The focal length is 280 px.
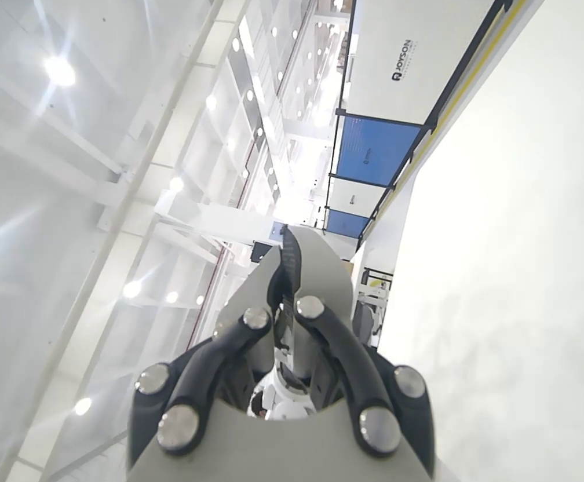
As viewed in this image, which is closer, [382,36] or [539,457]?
[539,457]

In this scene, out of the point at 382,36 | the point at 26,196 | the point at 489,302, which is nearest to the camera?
the point at 489,302

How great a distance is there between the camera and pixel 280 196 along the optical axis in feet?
30.304

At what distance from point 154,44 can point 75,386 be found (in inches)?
305.44

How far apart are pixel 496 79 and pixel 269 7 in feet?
31.047

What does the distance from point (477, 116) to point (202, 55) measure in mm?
8278

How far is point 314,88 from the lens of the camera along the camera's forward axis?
879.1cm

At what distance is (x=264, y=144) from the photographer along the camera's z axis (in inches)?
363.28

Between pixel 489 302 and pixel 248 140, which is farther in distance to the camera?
pixel 248 140

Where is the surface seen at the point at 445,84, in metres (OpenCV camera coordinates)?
(1.432, -1.446, 2.468)

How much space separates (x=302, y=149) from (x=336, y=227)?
450.6cm

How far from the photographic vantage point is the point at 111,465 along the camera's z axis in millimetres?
5947

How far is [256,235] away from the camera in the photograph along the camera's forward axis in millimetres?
5822

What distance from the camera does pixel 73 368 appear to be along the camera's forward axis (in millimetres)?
5272

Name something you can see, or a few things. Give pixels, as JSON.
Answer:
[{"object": "ribbed black strip", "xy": [291, 260]}]

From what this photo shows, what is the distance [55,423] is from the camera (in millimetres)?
5013

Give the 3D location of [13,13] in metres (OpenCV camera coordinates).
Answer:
(-4.345, -3.559, 4.059)

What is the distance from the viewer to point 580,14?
270mm
